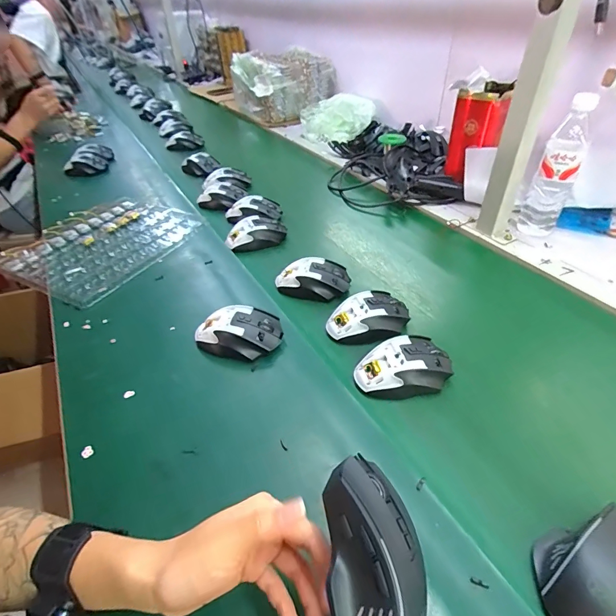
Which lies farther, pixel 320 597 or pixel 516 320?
pixel 516 320

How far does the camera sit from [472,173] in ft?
2.433

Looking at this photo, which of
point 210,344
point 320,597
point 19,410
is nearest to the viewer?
point 320,597

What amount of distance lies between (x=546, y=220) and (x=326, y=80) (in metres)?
0.952

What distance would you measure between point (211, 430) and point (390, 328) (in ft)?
0.860

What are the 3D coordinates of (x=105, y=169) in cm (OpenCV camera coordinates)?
(-55.9, -38.0, 102.8)

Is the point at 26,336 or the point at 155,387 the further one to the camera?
the point at 26,336

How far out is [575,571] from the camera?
11.09 inches

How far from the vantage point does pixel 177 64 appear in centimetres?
217.2

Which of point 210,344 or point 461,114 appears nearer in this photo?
point 210,344

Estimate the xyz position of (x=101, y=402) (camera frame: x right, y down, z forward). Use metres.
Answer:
(-0.244, 0.111, 0.440)

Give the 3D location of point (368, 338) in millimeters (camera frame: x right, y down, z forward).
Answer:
(81, 41, 504)

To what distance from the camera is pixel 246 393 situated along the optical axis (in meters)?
0.443

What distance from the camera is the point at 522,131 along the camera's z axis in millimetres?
575

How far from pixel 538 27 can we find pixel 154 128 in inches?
51.48

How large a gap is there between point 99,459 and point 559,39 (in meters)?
0.762

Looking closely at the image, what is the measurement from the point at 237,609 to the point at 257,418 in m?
0.169

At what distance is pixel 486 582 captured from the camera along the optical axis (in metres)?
0.295

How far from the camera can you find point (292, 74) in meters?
1.228

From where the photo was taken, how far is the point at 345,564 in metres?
0.217

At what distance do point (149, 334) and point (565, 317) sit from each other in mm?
742

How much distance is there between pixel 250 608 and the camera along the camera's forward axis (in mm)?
290

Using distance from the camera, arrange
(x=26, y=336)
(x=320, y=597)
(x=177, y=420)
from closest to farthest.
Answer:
1. (x=320, y=597)
2. (x=177, y=420)
3. (x=26, y=336)
